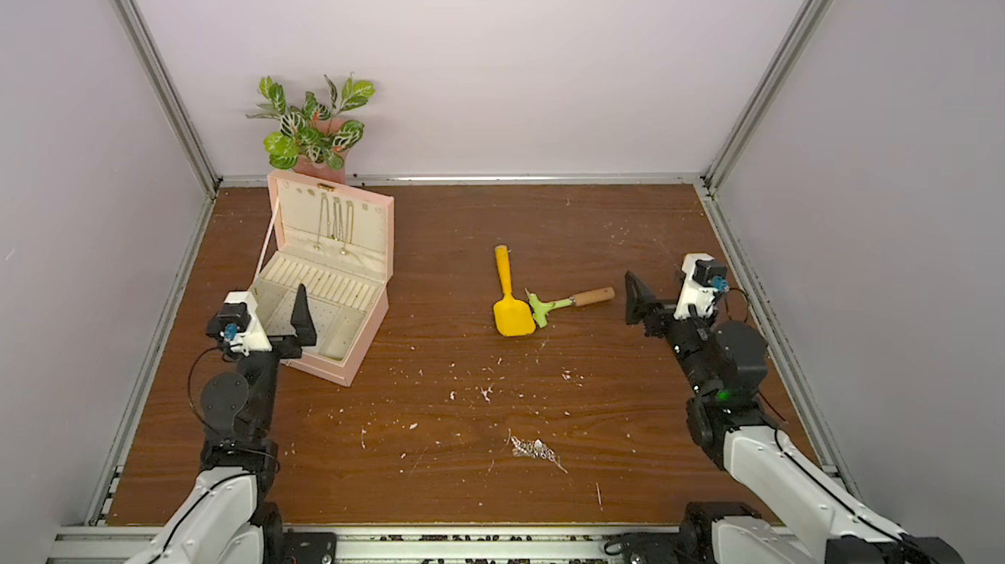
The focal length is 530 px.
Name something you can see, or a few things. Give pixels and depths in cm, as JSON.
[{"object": "silver pearl jewelry chain", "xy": [536, 447], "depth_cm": 85.2}, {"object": "potted plant pink vase", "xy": [311, 138], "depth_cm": 90.6}, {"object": "yellow toy shovel", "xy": [513, 315], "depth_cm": 99.8}, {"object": "green rake wooden handle", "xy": [540, 309], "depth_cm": 101.5}]
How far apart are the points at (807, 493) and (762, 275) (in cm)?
71.8
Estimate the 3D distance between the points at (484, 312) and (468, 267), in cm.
11.5
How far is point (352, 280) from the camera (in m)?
0.981
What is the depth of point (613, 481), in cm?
81.9
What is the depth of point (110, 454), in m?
0.906
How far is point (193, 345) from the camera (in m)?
0.984
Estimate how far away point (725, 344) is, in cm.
62.8
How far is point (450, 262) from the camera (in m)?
1.099
